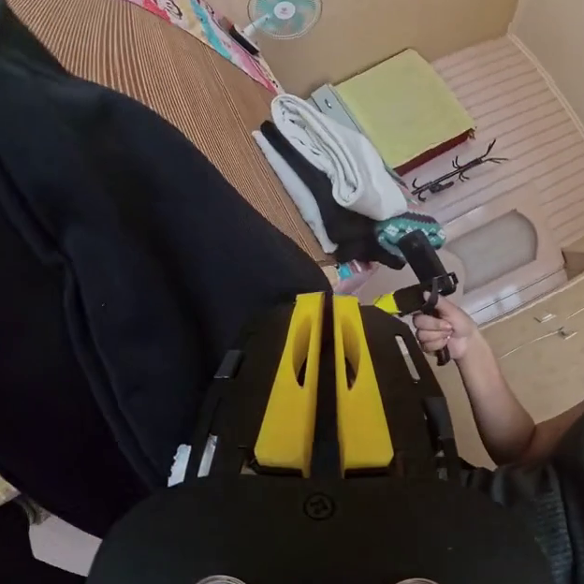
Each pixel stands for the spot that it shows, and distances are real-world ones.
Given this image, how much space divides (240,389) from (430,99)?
2396 mm

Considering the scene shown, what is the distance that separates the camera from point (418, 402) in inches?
2.71

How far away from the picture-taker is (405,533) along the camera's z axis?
3.6cm

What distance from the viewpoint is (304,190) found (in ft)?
1.940

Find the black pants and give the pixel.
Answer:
[76,265]

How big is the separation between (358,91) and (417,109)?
0.493 metres

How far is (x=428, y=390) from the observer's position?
0.072 m

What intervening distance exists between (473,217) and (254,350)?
7.967ft

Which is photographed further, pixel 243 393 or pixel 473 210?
pixel 473 210

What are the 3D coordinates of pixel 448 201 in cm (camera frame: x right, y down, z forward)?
(129.1, -77.8, 188.6)

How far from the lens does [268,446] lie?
0.063 m

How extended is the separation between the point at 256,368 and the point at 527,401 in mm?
1033

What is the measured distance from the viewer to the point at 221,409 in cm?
7.4

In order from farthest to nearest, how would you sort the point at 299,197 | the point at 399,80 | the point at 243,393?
the point at 399,80 → the point at 299,197 → the point at 243,393

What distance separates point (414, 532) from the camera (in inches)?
1.42

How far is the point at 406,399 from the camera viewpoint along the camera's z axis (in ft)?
0.232

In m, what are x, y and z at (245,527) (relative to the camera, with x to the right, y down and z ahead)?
(-0.012, 0.048, 0.041)

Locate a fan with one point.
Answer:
[284, 8]

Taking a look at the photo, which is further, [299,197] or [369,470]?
[299,197]
